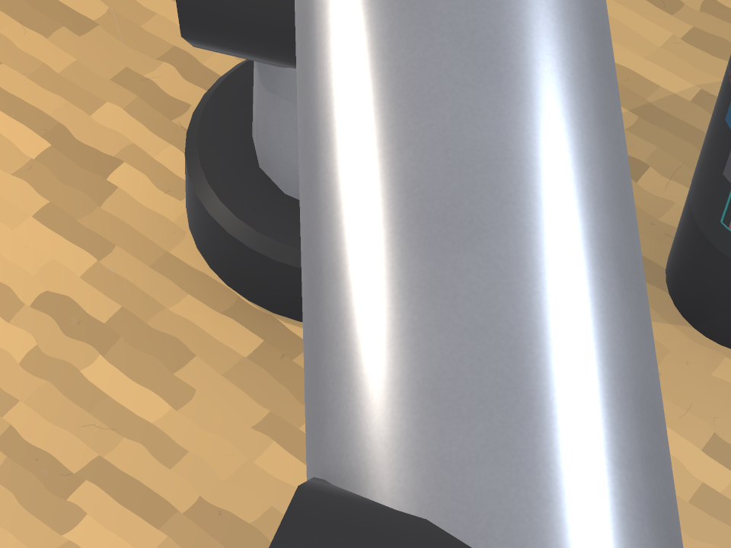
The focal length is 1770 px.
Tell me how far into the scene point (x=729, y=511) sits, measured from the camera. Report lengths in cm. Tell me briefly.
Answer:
54.4 cm, roughly.
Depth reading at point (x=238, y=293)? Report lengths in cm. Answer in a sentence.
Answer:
Its depth is about 57.9 cm.
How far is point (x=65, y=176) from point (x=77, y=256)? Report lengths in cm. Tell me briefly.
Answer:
Somewhere around 3.7 cm.
